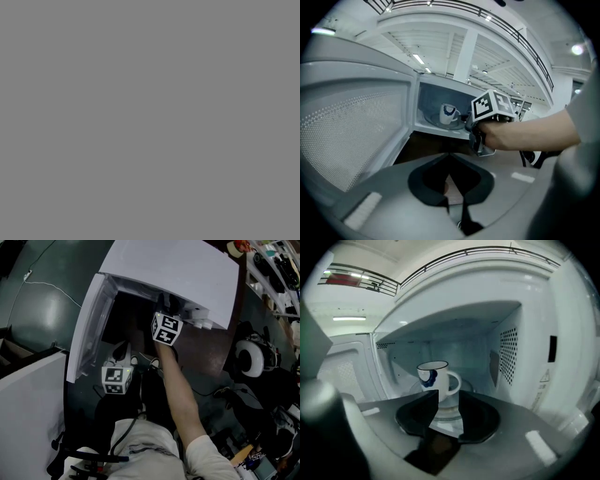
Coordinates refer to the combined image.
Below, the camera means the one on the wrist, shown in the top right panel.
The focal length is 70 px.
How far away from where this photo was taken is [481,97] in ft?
0.60

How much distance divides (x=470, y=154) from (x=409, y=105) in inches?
11.70

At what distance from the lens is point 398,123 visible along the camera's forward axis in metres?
0.18

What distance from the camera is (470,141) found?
23.4 centimetres

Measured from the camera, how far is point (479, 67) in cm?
272.3

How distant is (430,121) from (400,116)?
15.2 cm

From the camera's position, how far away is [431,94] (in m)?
0.46

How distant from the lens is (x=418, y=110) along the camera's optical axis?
370 millimetres

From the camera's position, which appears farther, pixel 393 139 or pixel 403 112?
pixel 403 112

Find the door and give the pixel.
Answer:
(352, 122)

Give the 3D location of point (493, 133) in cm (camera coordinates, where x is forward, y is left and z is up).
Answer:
(15.9, -11.0, -3.3)

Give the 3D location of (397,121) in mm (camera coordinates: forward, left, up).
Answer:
(178, 147, -6)

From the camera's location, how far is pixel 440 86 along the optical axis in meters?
0.23

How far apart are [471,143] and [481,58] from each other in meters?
3.13

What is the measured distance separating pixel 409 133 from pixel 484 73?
5.310ft

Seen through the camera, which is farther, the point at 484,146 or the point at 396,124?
the point at 484,146

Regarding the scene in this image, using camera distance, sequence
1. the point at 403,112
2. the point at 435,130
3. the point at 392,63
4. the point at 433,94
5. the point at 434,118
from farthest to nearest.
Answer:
1. the point at 433,94
2. the point at 434,118
3. the point at 435,130
4. the point at 403,112
5. the point at 392,63

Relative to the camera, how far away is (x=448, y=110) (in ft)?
1.01
